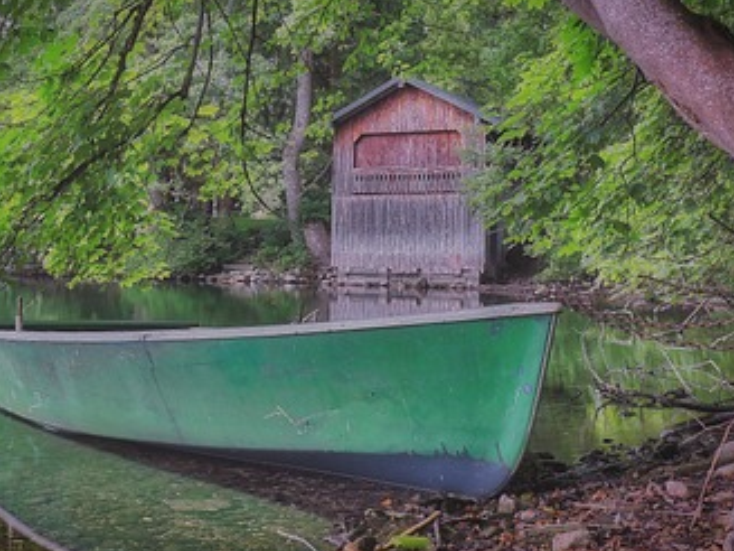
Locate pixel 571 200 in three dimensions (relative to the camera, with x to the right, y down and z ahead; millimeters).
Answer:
(1532, -565, 8174)

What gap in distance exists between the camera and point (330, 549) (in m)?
5.67

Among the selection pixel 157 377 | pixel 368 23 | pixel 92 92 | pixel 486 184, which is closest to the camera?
pixel 92 92

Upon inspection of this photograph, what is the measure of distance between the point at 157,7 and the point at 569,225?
3497 millimetres

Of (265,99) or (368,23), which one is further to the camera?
(368,23)

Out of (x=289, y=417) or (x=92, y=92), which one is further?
(x=289, y=417)

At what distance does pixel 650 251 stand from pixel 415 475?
291cm

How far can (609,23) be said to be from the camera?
13.7 feet

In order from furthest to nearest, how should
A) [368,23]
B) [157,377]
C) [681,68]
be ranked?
[368,23], [157,377], [681,68]

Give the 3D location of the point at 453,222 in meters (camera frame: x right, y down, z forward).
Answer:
(2.10, -1.30, 26.54)

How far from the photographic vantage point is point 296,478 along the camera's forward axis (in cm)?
752

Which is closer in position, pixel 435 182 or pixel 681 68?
pixel 681 68

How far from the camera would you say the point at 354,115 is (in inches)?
1067

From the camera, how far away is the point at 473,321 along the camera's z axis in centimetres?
639

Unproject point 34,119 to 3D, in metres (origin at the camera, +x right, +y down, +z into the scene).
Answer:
(-1.92, -0.90, 6.03)

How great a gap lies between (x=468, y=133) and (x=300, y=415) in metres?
17.9

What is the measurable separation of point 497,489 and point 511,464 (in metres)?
0.21

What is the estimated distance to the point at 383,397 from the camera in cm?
696

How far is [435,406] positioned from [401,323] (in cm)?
59

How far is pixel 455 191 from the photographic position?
26345mm

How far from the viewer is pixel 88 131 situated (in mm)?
5667

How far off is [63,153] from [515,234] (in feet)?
14.7

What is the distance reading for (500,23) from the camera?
28.7m
